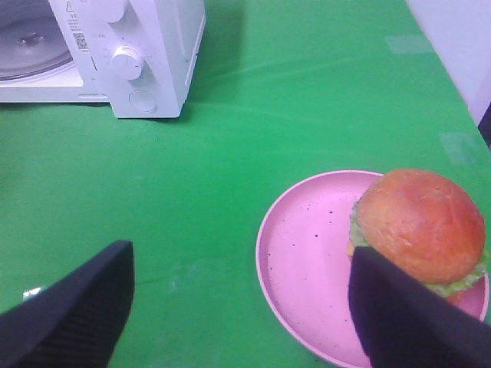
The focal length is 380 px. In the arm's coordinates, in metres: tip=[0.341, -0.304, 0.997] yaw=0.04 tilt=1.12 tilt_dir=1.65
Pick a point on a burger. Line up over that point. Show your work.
Burger: at (418, 226)
Where the gripper would land: below the picture
Error right in the picture ~ 0.133 m
Error up in the picture ~ 0.118 m
Picture right, in the arm's axes = (cos(yaw), sin(yaw)) = (cos(0.04), sin(0.04)) = (0.999, 0.040)
Picture up, in the arm's axes = (-sin(yaw), cos(yaw)) = (-0.040, 0.999)
Move = error right * picture right + error up * picture up = 0.133 * (0.999, 0.040) + 0.118 * (-0.040, 0.999) = (0.128, 0.123) m
Target = tip + move = (0.341, -0.304) + (0.128, 0.123) = (0.469, -0.181) m
Distance to move = sqrt(0.128**2 + 0.123**2) = 0.178 m
Lined up already (within 0.02 m)? 0.178 >= 0.02, so no
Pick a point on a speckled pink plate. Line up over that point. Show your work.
Speckled pink plate: at (307, 268)
Where the gripper would land: below the picture
Error right in the picture ~ 0.052 m
Error up in the picture ~ 0.128 m
Picture right, in the arm's axes = (cos(yaw), sin(yaw)) = (cos(0.04), sin(0.04)) = (0.999, 0.040)
Picture up, in the arm's axes = (-sin(yaw), cos(yaw)) = (-0.040, 0.999)
Move = error right * picture right + error up * picture up = 0.052 * (0.999, 0.040) + 0.128 * (-0.040, 0.999) = (0.047, 0.130) m
Target = tip + move = (0.341, -0.304) + (0.047, 0.130) = (0.388, -0.174) m
Distance to move = sqrt(0.047**2 + 0.130**2) = 0.138 m
Lined up already (within 0.02 m)? 0.138 >= 0.02, so no
